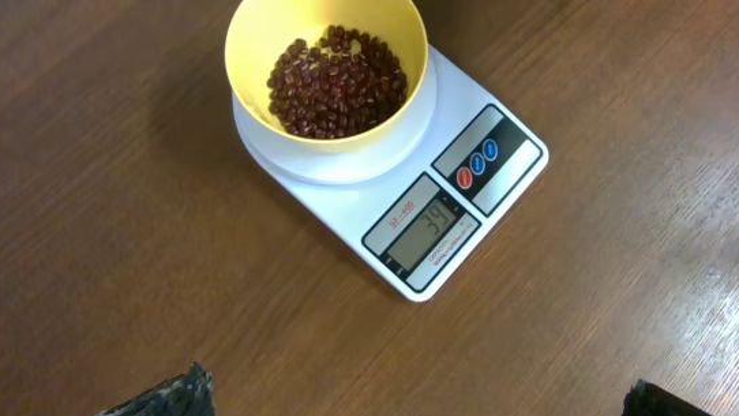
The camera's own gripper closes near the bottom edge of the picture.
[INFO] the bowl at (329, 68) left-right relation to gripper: left
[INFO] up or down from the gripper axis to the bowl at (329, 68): up
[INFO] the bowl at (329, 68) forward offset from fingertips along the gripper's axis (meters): 0.251
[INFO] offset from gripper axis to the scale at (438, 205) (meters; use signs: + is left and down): (-0.010, 0.039)
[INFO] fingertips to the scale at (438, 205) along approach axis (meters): 0.223
